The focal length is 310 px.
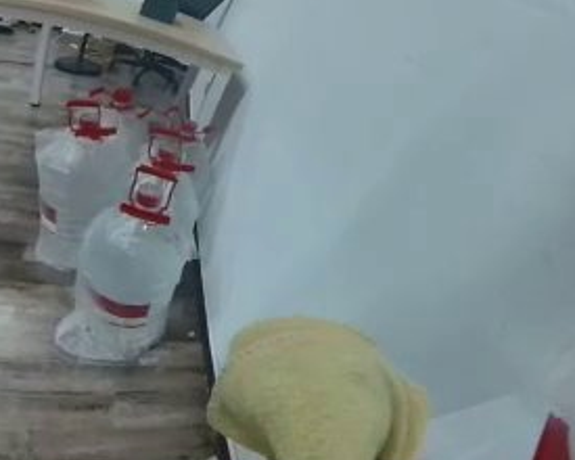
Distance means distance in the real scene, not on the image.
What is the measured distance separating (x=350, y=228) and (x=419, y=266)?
0.167 metres

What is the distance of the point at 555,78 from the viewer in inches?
11.85

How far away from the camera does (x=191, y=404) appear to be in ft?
2.807

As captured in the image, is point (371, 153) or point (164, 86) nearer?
point (371, 153)

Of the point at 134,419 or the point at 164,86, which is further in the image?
the point at 164,86

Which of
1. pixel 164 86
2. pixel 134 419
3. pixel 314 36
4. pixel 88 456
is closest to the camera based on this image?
pixel 88 456

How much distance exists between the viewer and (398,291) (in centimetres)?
42.3

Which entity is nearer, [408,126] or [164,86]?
[408,126]

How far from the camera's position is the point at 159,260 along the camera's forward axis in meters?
0.760

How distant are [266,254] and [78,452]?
2.333 feet

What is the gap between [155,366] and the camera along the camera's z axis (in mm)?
907

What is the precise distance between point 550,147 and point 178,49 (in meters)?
1.165

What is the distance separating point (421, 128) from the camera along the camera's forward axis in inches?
18.34

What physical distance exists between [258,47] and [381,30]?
2.746ft

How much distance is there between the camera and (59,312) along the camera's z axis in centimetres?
89.7

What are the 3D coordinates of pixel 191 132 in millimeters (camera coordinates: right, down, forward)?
(-335, -345, 1132)

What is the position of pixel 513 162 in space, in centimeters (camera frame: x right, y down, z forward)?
(25.9, -9.3, 32.7)

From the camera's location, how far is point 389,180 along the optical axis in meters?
0.494

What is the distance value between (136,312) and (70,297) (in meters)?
0.355

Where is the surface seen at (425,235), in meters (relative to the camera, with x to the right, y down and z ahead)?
(0.186, 0.002, 0.410)

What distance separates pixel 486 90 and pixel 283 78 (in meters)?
0.706

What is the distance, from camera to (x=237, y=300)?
871 millimetres

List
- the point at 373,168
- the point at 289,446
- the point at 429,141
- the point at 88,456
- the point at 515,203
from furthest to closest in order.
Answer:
1. the point at 88,456
2. the point at 373,168
3. the point at 429,141
4. the point at 515,203
5. the point at 289,446
